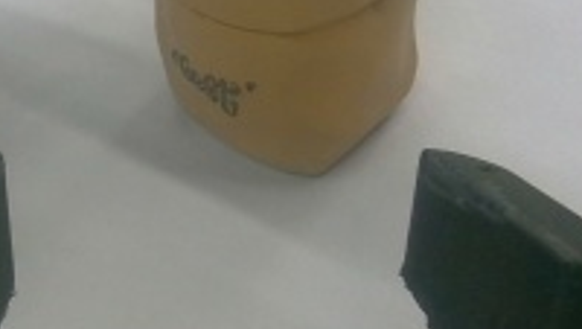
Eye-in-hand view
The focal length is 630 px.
[request] What's the range from the camera to the spot at (146, 318)? No need to be exact.
[reply] ~178 mm
[request] What's the range from the camera to the spot at (487, 225)? No need to be exact.
[reply] ~89 mm
[request] What's the range from the camera to the spot at (557, 62)? No need to be exact.
[reply] ~237 mm
[request] What's the range from the camera to the spot at (533, 170)? No need to be exact.
[reply] ~207 mm
[request] What's the range from the camera to the spot at (341, 71)? No need to be exact.
[reply] ~179 mm
[request] What's the range from the camera to the spot at (539, 97)? No need to be exact.
[reply] ~226 mm
